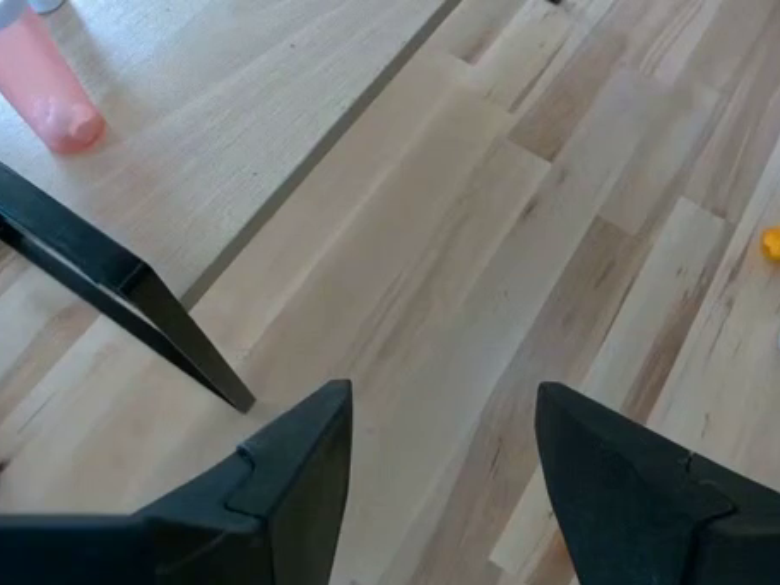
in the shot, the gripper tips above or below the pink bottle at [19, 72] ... below
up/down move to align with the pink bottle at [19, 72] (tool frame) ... 6.7 cm up
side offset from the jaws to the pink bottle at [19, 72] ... 12.9 cm to the left
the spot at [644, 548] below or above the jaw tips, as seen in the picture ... below
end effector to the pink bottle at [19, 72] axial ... 8.7 cm
